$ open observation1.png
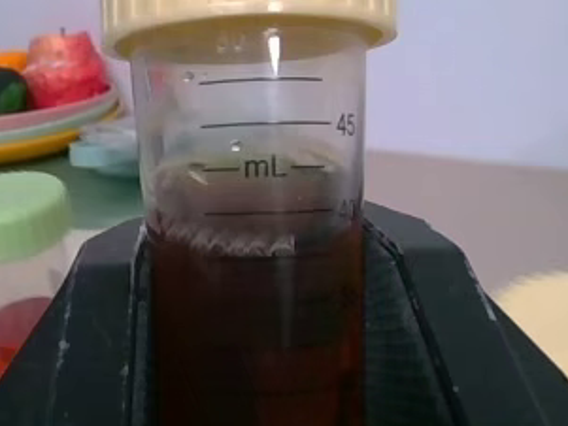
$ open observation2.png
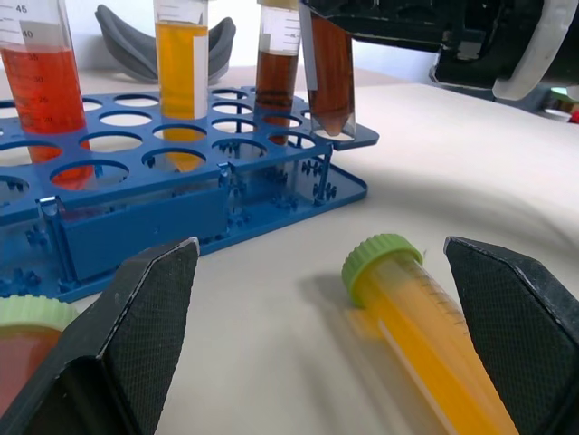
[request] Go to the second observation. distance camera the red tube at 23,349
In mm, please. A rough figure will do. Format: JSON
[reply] {"value_mm": 98}
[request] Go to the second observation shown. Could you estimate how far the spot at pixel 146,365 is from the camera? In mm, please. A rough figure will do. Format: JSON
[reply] {"value_mm": 66}
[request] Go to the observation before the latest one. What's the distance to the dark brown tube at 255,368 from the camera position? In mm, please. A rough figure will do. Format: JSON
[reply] {"value_mm": 77}
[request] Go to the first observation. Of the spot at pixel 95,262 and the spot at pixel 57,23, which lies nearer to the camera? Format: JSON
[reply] {"value": "spot at pixel 95,262"}
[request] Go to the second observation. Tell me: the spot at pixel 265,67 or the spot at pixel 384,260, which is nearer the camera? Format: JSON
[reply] {"value": "spot at pixel 384,260"}
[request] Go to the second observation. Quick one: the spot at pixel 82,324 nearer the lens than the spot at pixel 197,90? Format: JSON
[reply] {"value": true}
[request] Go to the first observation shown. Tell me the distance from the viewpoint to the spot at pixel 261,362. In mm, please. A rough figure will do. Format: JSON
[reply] {"value_mm": 77}
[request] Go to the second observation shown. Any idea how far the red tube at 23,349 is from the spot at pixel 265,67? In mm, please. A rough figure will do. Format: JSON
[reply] {"value_mm": 218}
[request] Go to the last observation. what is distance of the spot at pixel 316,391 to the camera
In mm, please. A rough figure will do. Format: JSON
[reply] {"value_mm": 126}
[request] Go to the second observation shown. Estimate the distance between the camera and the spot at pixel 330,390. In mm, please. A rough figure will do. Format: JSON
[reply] {"value_mm": 127}
